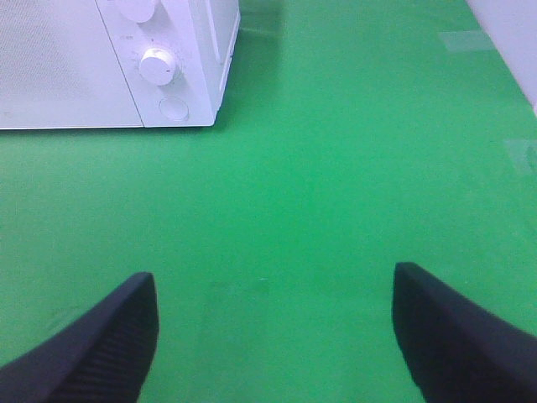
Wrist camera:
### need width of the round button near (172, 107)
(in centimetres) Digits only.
3.4

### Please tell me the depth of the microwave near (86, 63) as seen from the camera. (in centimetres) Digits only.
47.1

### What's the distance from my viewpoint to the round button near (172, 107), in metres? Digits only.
0.507

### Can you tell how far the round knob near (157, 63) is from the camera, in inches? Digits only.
17.6

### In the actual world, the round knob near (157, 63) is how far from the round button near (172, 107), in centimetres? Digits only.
6.9

